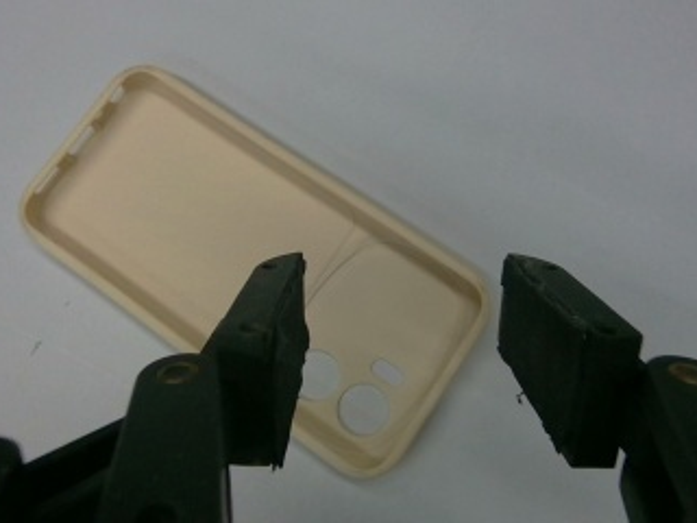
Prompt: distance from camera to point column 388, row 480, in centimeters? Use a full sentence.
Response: In this image, the depth of point column 388, row 480 is roughly 16.2 cm.

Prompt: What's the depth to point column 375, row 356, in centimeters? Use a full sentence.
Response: From where the picture was taken, point column 375, row 356 is about 16.9 cm away.

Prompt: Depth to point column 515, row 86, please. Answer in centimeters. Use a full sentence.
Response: From where the picture was taken, point column 515, row 86 is about 18.2 cm away.

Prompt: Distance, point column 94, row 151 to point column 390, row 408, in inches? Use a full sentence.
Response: Measured point to point, point column 94, row 151 and point column 390, row 408 are 5.9 in apart.

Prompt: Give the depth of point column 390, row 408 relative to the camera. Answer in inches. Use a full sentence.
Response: From the lens, point column 390, row 408 is about 6.5 in away.

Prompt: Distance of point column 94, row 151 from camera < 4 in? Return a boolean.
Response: False

